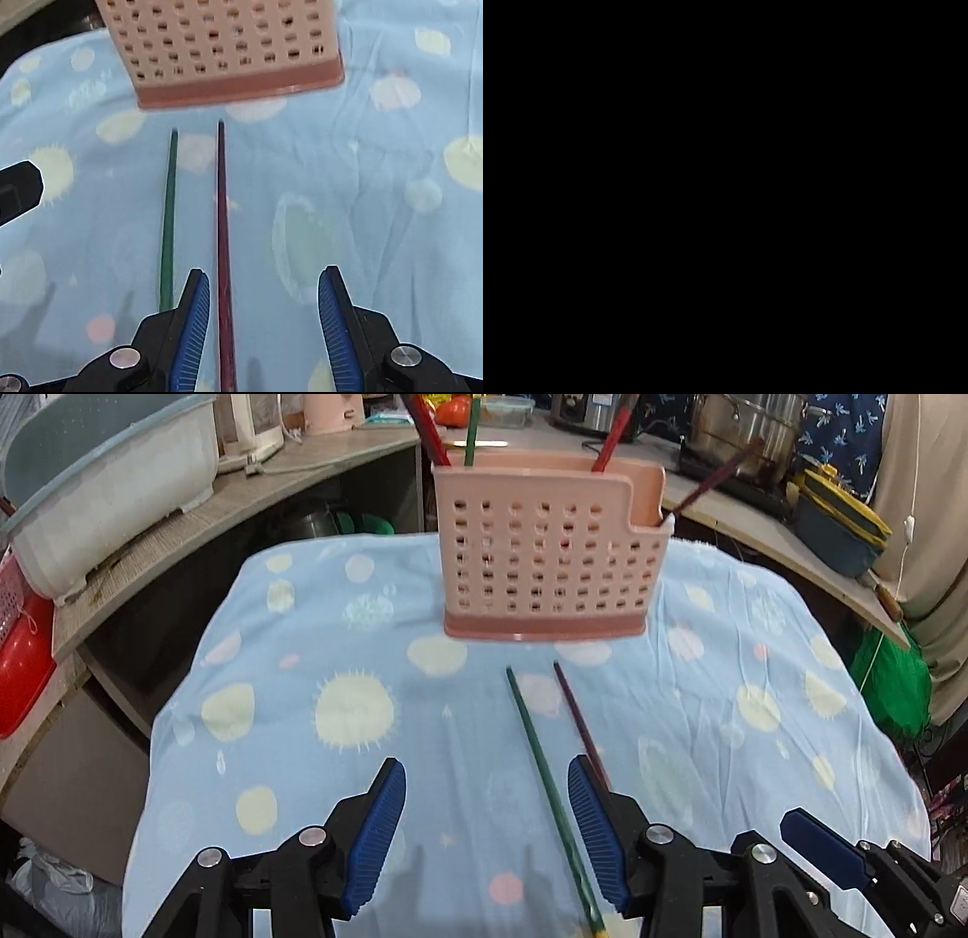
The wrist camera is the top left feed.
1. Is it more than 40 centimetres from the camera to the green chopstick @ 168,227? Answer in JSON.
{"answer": false}
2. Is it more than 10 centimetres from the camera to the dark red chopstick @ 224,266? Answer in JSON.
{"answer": true}
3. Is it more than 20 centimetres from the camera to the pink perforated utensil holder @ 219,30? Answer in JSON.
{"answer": true}
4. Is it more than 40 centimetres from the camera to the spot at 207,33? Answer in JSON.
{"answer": false}
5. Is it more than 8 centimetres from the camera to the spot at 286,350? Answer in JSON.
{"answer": true}
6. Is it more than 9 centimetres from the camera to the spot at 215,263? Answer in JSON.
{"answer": true}
